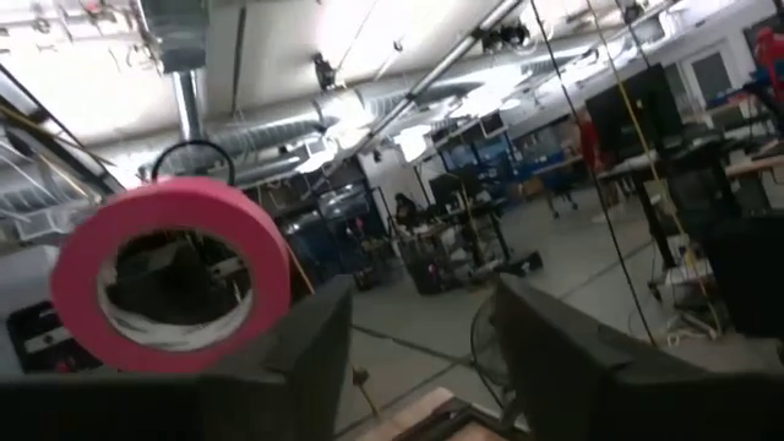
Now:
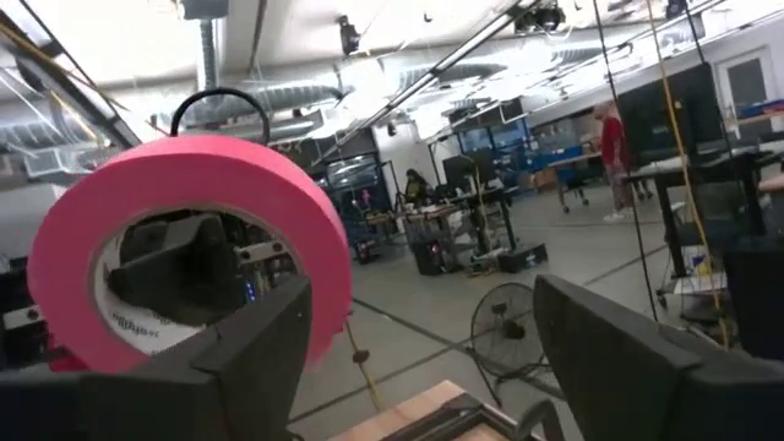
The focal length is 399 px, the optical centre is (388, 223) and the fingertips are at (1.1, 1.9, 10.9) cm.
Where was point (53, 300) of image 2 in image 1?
[69, 308]
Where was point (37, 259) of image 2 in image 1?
[55, 278]
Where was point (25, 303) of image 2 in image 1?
[40, 331]
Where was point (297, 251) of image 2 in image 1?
[251, 264]
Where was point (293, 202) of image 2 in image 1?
[246, 224]
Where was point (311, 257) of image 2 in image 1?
[263, 269]
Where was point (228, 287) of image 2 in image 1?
[206, 296]
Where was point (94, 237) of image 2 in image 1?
[96, 260]
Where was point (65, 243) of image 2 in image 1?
[76, 265]
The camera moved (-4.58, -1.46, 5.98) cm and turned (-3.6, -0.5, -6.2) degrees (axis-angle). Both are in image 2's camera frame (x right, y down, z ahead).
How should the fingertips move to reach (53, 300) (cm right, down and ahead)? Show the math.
Match in image 1: (69, 308)
Lens distortion: small
With the camera's turn undone = (69, 308) rotated by (3.6, 0.5, 6.2) degrees = (72, 248)
Parallax in y = 248 − 300 = -52 px
Pixels from centre = 248 − 223 = 25 px
Depth = (focal length × move down − pixels from centre × move ahead) ÷ parallax = (399 × (-1.46) − 25 × 5.98) ÷ (-52) = (-582.54 − 149.5) ÷ (-52) = -732.04 ÷ (-52) = 14.1 cm
Right of the camera ≈ -12.0 cm
Down from the camera ≈ 2.8 cm
From the fingertips = (right, down, depth) − fingertips = (-12.0, 2.8, 14.1) − (1.1, 1.9, 10.9) = (-13.1, 0.9, 3.2) cm
Is that point where the fingertips would close? no
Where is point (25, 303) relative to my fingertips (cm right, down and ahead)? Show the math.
Match in image 1: (40, 331)
Lens distortion: small
With the camera's turn undone = (40, 331) rotated by (3.6, 0.5, 6.2) degrees = (42, 267)
Parallax in y = 267 − 303 = -36 px
Pixels from centre = 267 − 223 = 44 px
Depth = (focal length × move down − pixels from centre × move ahead) ÷ parallax = (399 × (-1.46) − 44 × 5.98) ÷ (-36) = (-582.54 − 263.12) ÷ (-36) = -845.66 ÷ (-36) = 23.5 cm
Right of the camera ≈ -21.7 cm
Down from the camera ≈ 4.7 cm
From the fingertips = (right, down, depth) − fingertips = (-21.7, 4.7, 23.5) − (1.1, 1.9, 10.9) = (-22.8, 2.8, 12.6) cm
Is that point where the fingertips would close? no
